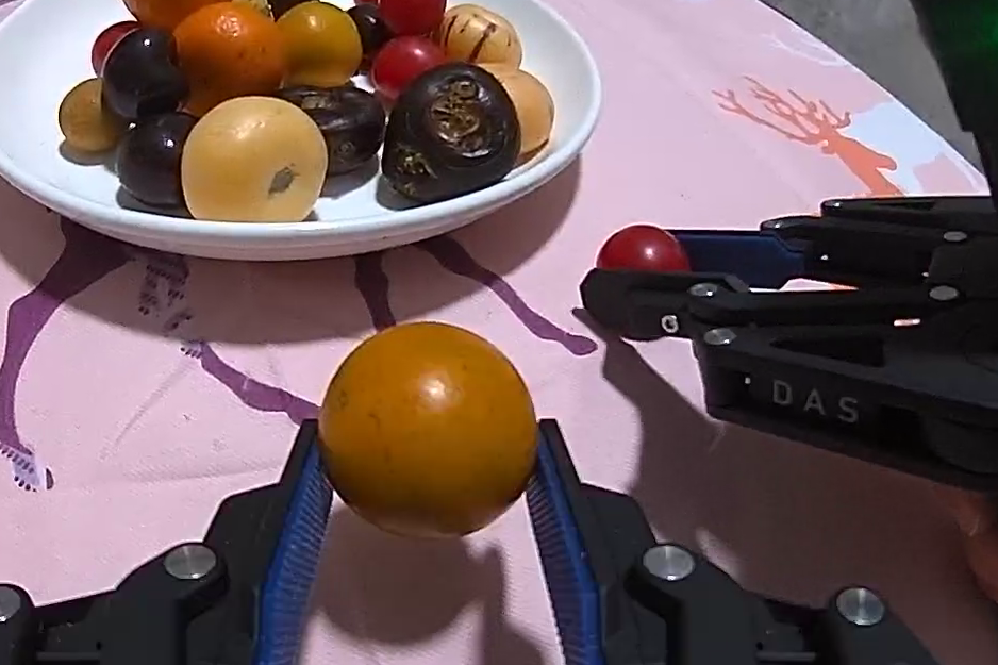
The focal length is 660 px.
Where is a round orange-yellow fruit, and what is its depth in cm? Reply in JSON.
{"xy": [425, 426], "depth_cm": 9.8}
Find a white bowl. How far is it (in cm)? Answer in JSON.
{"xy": [30, 76], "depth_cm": 22.6}
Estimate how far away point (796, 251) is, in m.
0.174
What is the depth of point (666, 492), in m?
0.162
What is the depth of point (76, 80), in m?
0.244
